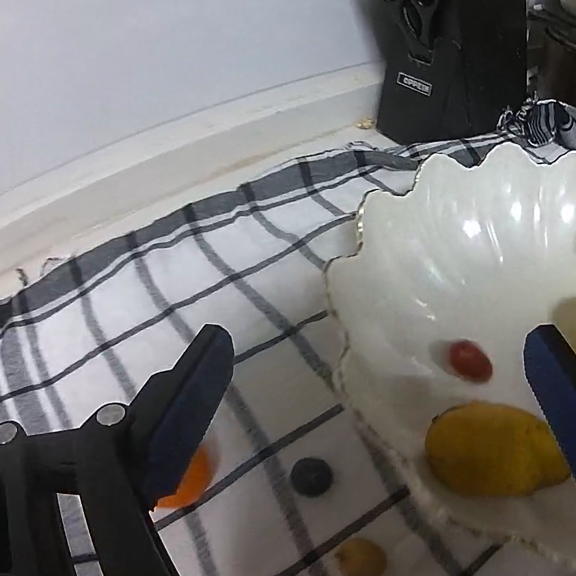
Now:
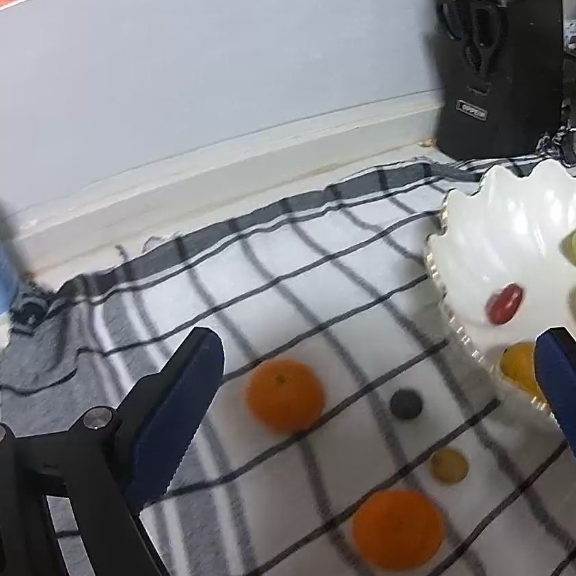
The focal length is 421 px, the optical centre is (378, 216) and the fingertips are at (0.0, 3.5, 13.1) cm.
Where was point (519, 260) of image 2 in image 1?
[467, 273]
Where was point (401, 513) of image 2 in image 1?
out of view
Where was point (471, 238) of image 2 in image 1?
[398, 251]
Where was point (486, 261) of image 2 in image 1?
[421, 278]
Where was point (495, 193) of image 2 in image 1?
[433, 191]
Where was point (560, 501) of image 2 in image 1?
out of view
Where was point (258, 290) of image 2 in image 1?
[150, 322]
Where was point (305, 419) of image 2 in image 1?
[193, 490]
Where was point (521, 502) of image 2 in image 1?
out of view
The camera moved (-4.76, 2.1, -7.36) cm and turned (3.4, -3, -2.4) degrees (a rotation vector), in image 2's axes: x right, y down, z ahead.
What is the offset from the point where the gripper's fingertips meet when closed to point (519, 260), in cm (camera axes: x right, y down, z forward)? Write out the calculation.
Match in image 1: (467, 273)
Lens distortion: small
Without the rotation = (467, 273) rotated by (-3.4, 3, 2.4) degrees = (488, 304)
Parallax in y = 304 - 260 = 44 px
Pixels from centre = 304 - 216 = 88 px
Depth = (focal length * move down - pixels from centre * move ahead) / parallax = (421 * 2.1 - 88 * (-7.36)) / 44 = (884.1 - (-647.68)) / 44 = 1531.78 / 44 = 34.8 cm
Right of the camera ~ 12.2 cm
Down from the camera ~ 3.8 cm
From the fingertips = (right, down, depth) - fingertips = (12.2, 3.8, 34.8) - (0.0, 3.5, 13.1) = (12.2, 0.3, 21.7) cm
Would closing now pinch that exact spot? no
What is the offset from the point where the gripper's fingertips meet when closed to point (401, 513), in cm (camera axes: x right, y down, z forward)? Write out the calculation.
Match in image 1: out of view, so can't triangulate
Estimated depth ~ 16.7 cm
Right of the camera ~ 1.1 cm
Down from the camera ~ 14.4 cm
From the fingertips = (right, down, depth) - fingertips = (1.1, 14.4, 16.7) - (0.0, 3.5, 13.1) = (1.1, 10.9, 3.6) cm
Would closing now pinch that exact spot? no
